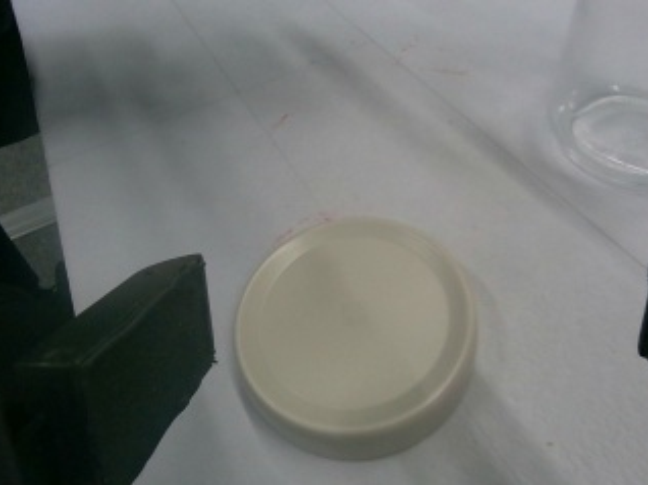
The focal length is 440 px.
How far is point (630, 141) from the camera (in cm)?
21.8
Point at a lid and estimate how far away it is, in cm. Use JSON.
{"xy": [355, 331], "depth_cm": 14.4}
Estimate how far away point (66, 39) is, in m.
0.302
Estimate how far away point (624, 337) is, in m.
0.158
